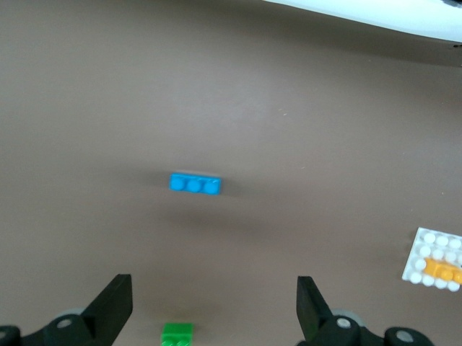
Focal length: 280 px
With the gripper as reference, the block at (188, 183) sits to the left.
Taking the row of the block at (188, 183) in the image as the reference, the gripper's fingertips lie below it.
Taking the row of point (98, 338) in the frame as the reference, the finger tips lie above it.
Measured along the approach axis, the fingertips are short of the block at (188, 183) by 37.4 cm.
